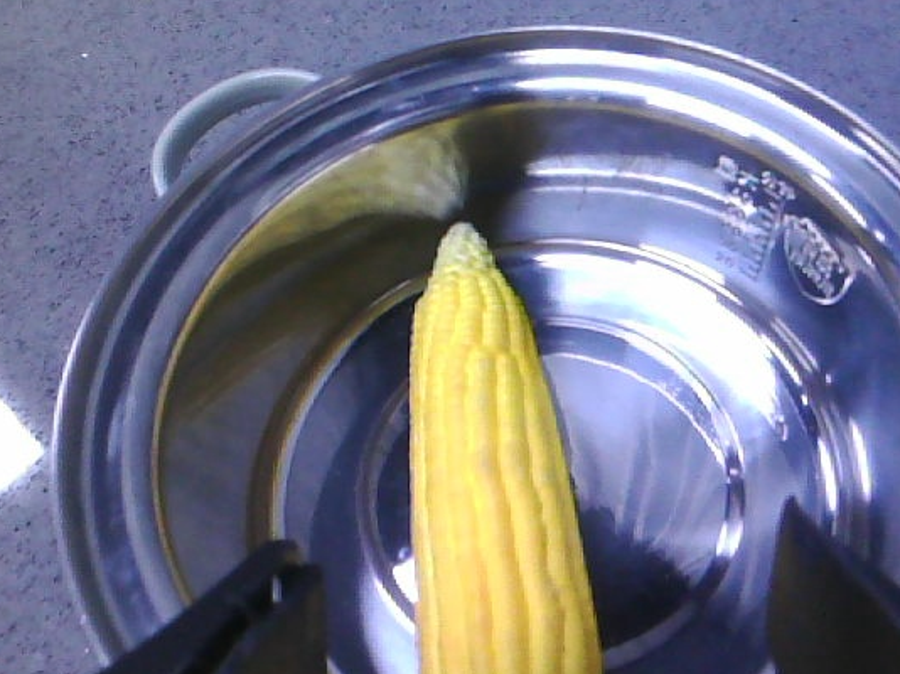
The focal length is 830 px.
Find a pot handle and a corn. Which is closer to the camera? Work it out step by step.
Pot handle: at (228, 98), depth ≈ 27.5 cm
Corn: at (508, 642), depth ≈ 20.5 cm
Depths: 20.5 < 27.5
Closer to the camera: corn
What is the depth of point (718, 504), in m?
0.275
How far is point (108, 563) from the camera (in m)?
0.191
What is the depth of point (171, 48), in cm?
46.6
